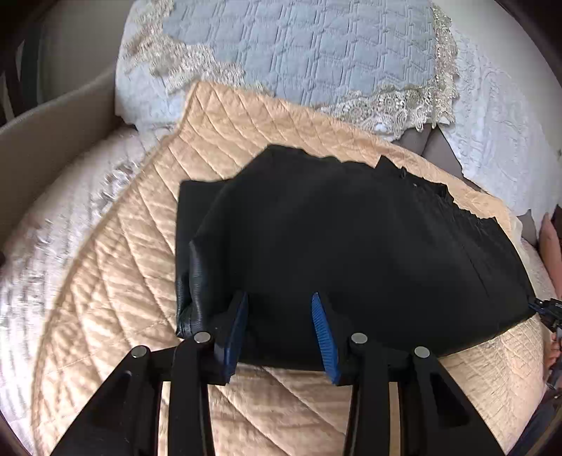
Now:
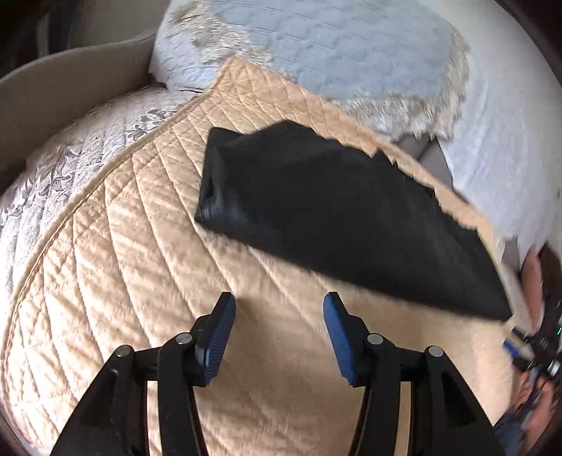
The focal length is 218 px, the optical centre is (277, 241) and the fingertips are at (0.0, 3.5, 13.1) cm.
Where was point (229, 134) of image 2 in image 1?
[203, 187]
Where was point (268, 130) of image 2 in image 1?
[253, 166]
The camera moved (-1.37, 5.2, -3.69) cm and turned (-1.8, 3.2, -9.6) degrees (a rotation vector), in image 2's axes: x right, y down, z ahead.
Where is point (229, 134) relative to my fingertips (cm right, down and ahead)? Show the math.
In image 1: (203, 187)
Lens distortion: too large to triangulate
Depth by eye ≈ 21.6 cm
Right of the camera ≈ -5.3 cm
Down from the camera ≈ -11.8 cm
Offset = (right, down, depth) - fingertips = (-5.3, -11.8, 21.6) - (0.0, 3.5, 13.1) = (-5.3, -15.3, 8.5) cm
Would the fingertips close on that exact spot? no
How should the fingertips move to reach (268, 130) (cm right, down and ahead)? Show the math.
In image 1: (253, 166)
Lens distortion: too large to triangulate
Depth by eye ≈ 23.1 cm
Right of the camera ≈ -1.1 cm
Down from the camera ≈ -13.0 cm
Offset = (right, down, depth) - fingertips = (-1.1, -13.0, 23.1) - (0.0, 3.5, 13.1) = (-1.1, -16.5, 10.0) cm
Would the fingertips close on that exact spot? no
